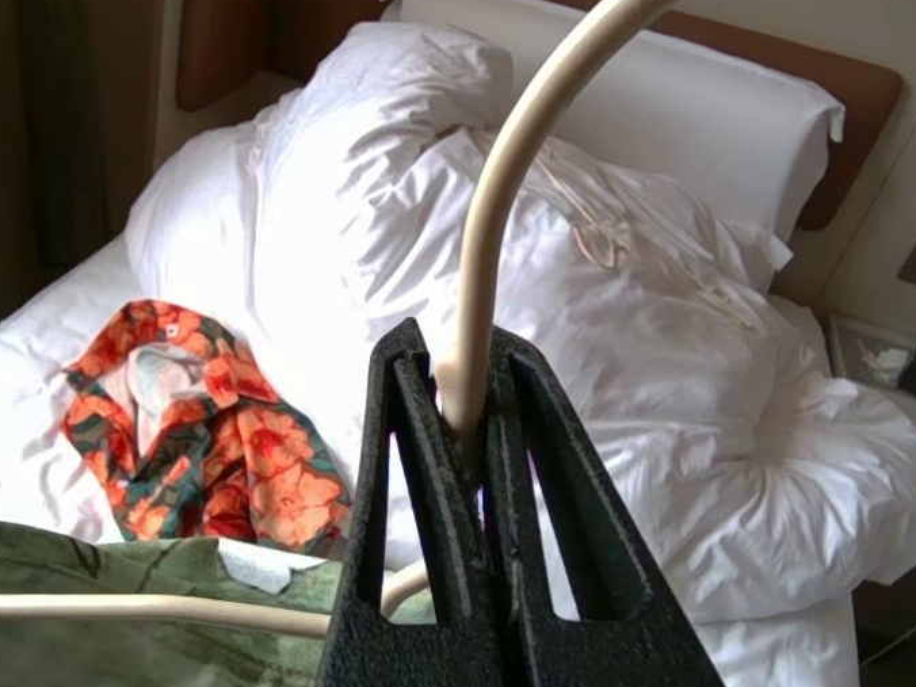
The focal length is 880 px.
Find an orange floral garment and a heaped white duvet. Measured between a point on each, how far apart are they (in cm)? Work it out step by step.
Orange floral garment: pixel (202, 436), depth ≈ 95.6 cm
Heaped white duvet: pixel (609, 342), depth ≈ 94.5 cm
Offset across the image ≈ 45.4 cm
Depth offset = 95.6 − 94.5 = 1.1 cm
Straight-line distance = √(offset across the image² + depth offset²) = √(45.4² + 1.1²) = 45.4 cm
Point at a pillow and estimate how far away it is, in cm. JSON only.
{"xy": [676, 113], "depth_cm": 129.6}
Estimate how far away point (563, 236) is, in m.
0.962
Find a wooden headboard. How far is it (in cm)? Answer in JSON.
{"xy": [229, 3], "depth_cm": 148.1}
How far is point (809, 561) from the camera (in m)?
0.998
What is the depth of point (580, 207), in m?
1.040
